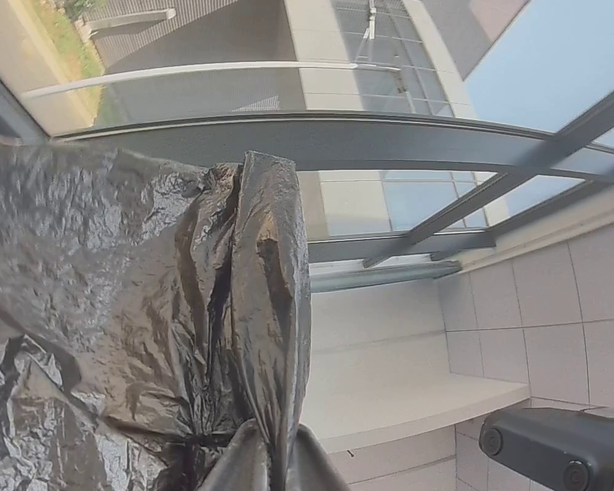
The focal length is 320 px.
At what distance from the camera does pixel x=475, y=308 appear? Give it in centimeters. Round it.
311
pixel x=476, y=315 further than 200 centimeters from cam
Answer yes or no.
Yes
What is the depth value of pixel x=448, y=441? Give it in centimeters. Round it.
343
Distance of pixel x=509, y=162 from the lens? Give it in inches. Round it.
44
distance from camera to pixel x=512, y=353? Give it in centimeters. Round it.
261
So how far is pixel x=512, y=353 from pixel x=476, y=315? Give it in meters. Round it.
0.57
